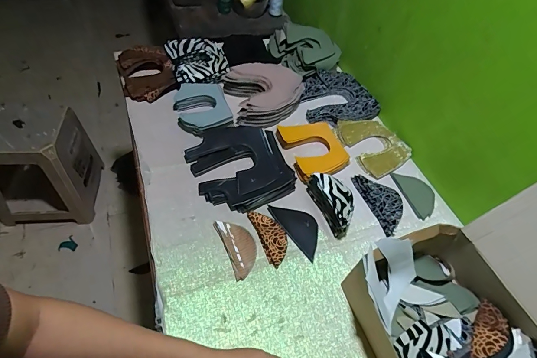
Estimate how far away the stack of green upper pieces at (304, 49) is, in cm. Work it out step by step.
Endpoints: (275, 31), (336, 67)
True size ≈ 20.1 cm
Size in pixels = √((336 - 275)² + (67 - 31)²) = 71 px
Focal length ≈ 340 px
Distance = focal length · true size / size in pixels = 340 · 20.1 / 71 = 96.3 cm
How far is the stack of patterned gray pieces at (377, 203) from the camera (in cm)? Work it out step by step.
Endpoints: (355, 175), (393, 235)
True size ≈ 14.8 cm
Size in pixels = √((393 - 355)² + (235 - 175)²) = 71 px
Distance = focal length · true size / size in pixels = 340 · 14.8 / 71 = 70.9 cm
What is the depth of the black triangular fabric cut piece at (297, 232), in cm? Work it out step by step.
Endpoints: (267, 206), (313, 261)
True size ≈ 13.8 cm
Size in pixels = √((313 - 267)² + (261 - 206)²) = 72 px
Distance = focal length · true size / size in pixels = 340 · 13.8 / 72 = 65.2 cm
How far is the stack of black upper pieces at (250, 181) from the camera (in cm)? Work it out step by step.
Endpoints: (190, 171), (294, 171)
True size ≈ 21.8 cm
Size in pixels = 294 - 190 = 104 px
Distance = focal length · true size / size in pixels = 340 · 21.8 / 104 = 71.3 cm
